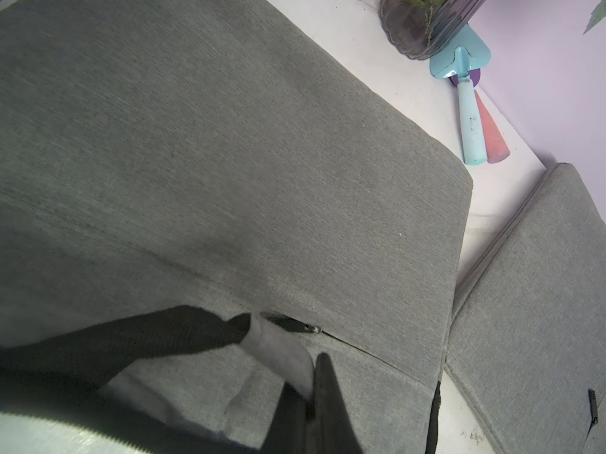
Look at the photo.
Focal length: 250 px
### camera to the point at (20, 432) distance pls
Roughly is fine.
It's roughly 16 centimeters from the lens.

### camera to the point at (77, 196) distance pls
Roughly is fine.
It's roughly 14 centimeters from the lens.

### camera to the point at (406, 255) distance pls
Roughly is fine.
It's roughly 23 centimeters from the lens.

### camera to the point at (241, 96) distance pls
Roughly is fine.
It's roughly 19 centimeters from the lens.

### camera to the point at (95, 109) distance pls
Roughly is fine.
It's roughly 16 centimeters from the lens.

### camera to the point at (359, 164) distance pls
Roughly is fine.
It's roughly 22 centimeters from the lens.

